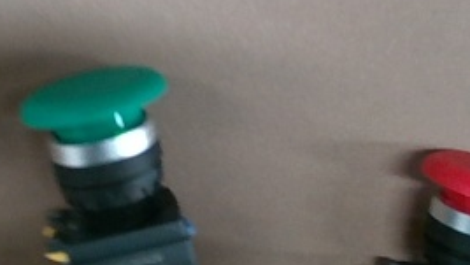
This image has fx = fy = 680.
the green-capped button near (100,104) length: 3.7 cm
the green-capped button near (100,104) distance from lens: 17.0 cm
